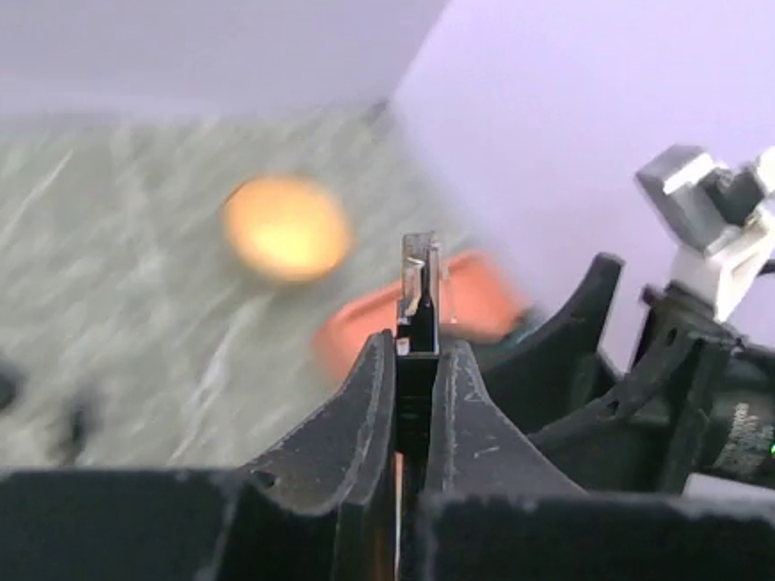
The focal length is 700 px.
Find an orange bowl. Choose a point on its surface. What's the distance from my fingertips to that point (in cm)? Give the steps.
Where the fingertips would meet: at (426, 353), depth ≈ 14.9 cm
Orange bowl: at (285, 230), depth ≈ 61.9 cm
Forward = object depth − fingertip depth = 61.9 − 14.9 = 47.0 cm
Right of the fingertips ≈ -14.4 cm
Down from the fingertips ≈ -5.4 cm
Straight-line distance = √(forward² + right² + down²) = √(47.0² + (-14.4)² + (-5.4)²) = 49.5 cm
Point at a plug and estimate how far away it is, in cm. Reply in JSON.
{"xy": [420, 276], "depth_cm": 14.3}
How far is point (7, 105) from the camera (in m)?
0.588
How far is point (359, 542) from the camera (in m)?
0.057
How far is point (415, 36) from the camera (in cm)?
84.1
